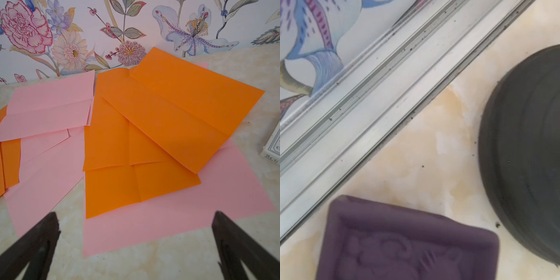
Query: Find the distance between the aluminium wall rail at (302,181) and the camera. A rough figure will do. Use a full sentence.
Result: The aluminium wall rail at (302,181) appears at a camera distance of 17 cm.
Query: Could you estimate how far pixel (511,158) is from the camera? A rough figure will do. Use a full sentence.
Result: The camera sees pixel (511,158) at a depth of 13 cm.
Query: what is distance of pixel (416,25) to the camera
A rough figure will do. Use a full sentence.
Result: From where the picture was taken, pixel (416,25) is about 20 cm away.
